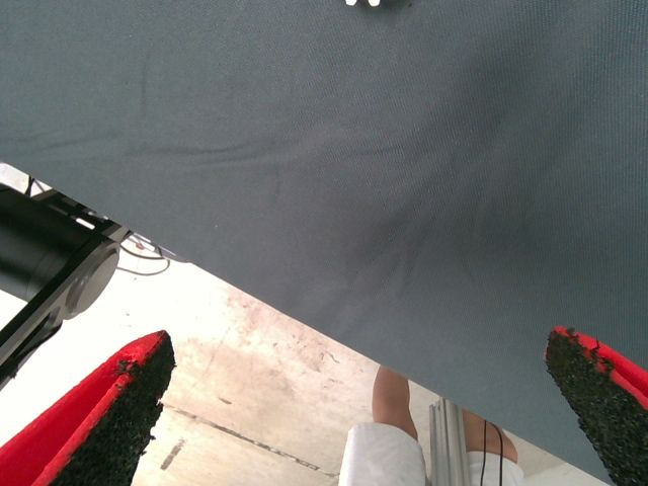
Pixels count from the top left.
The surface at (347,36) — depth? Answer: ~0.160 m.
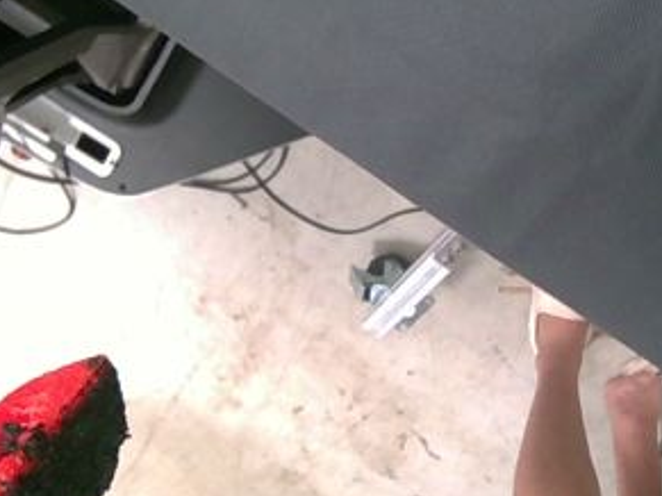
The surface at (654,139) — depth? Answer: ~0.257 m.
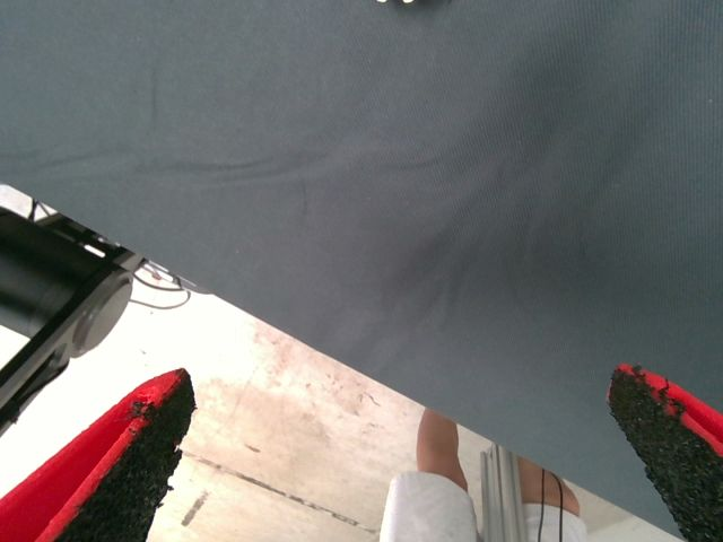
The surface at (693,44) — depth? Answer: ~0.145 m.
